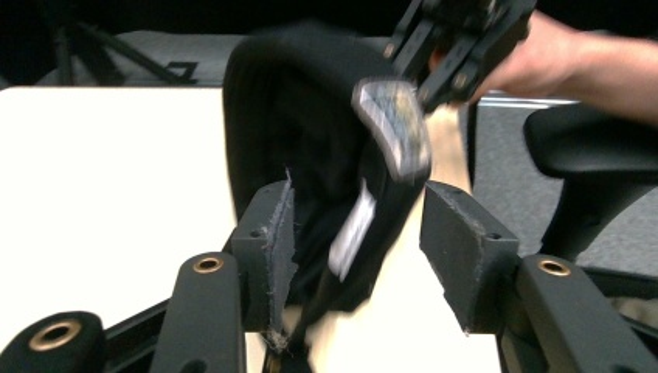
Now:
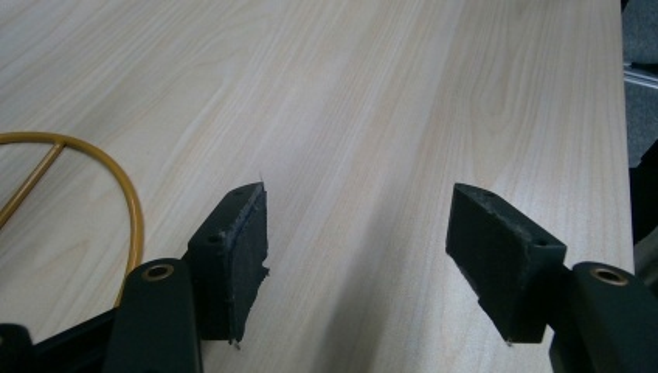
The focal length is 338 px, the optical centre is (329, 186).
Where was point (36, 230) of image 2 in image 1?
out of view
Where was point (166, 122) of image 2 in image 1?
out of view
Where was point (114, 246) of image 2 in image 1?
out of view
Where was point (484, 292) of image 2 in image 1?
on the gripper
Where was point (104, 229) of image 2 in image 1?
out of view
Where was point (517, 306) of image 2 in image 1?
on the gripper
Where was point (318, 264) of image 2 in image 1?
out of view
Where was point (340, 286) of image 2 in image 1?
out of view
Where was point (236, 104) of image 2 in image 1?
out of view
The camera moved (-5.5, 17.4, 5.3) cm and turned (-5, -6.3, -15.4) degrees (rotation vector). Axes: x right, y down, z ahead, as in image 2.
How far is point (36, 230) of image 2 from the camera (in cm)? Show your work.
Match in image 1: out of view, so can't triangulate
Estimated depth ≈ 16.0 cm
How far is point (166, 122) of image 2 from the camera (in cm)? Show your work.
Match in image 1: out of view, so can't triangulate
Estimated depth ≈ 19.2 cm
